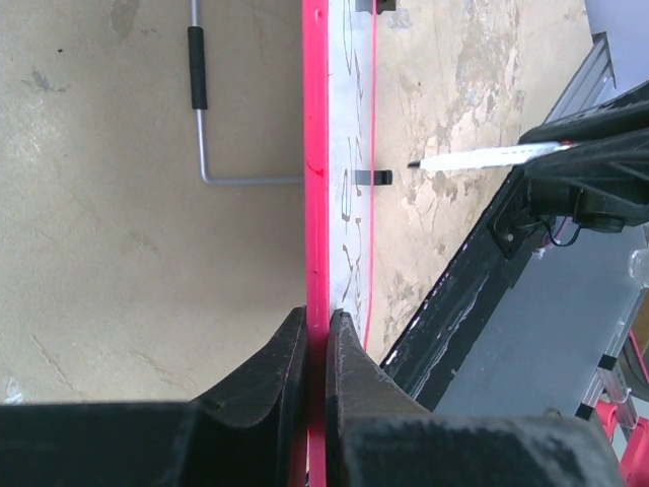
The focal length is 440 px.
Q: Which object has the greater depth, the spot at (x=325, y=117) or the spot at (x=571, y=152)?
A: I'd go with the spot at (x=571, y=152).
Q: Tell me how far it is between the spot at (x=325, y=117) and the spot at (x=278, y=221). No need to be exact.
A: Roughly 25 cm.
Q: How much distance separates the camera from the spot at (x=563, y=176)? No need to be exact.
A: Looks like 22 cm.
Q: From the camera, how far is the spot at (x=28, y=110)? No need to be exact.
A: 25 cm, roughly.
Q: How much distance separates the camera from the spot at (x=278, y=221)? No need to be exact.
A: It's roughly 36 cm from the lens.
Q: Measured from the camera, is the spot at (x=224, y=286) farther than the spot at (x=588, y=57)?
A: no
